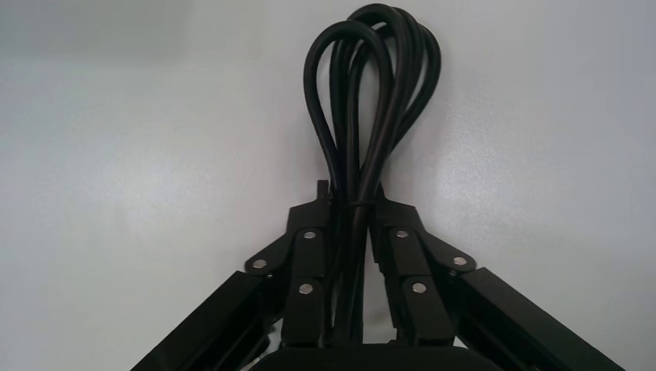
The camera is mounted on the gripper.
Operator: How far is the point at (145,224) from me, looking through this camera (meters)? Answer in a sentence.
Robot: The estimated depth of the point at (145,224) from the camera is 0.35 meters.
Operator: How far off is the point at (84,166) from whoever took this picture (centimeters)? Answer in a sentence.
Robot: The point at (84,166) sits 34 centimeters from the camera.
